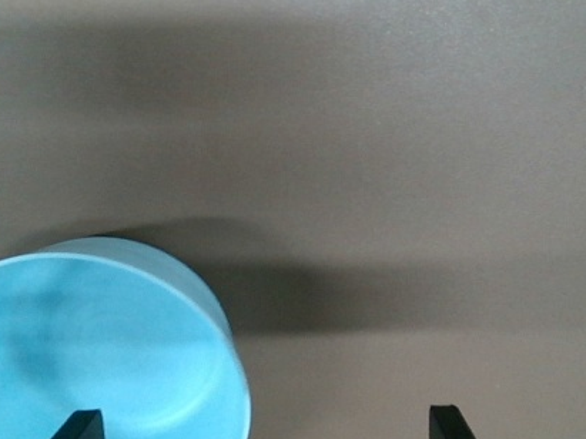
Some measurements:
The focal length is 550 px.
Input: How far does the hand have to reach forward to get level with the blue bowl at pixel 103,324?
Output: ~2.7in.
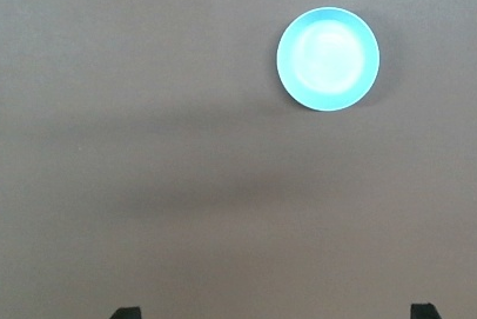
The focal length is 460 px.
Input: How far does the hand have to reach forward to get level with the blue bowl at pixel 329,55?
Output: ~16.2in.
